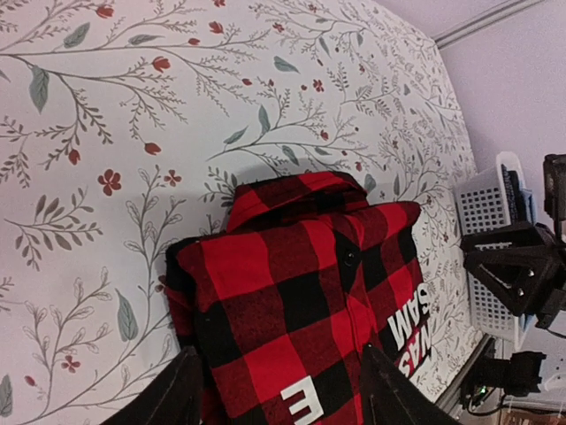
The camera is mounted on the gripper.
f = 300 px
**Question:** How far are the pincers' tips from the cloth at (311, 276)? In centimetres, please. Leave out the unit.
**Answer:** 11.9

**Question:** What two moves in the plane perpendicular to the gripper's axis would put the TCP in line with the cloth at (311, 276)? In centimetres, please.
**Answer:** right by 2.2 / down by 4.7

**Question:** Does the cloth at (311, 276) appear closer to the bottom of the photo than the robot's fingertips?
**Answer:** no

